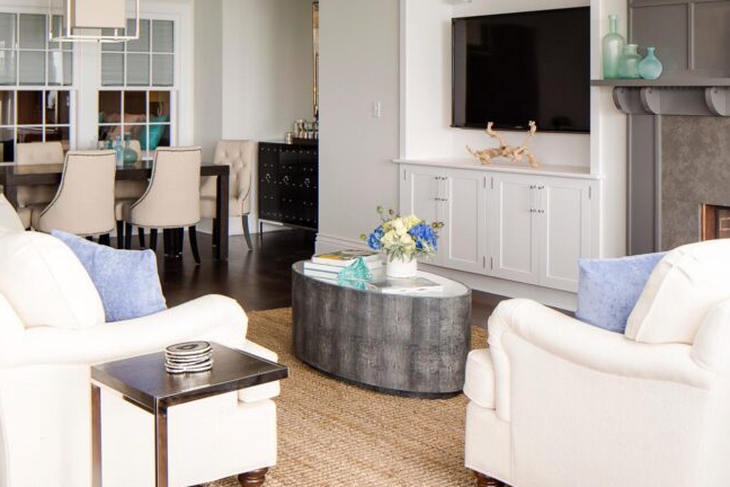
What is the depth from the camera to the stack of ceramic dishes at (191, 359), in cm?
288.1
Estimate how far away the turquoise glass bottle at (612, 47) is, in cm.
638.3
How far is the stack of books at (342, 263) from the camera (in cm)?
527.0
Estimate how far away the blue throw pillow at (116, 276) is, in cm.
342.0
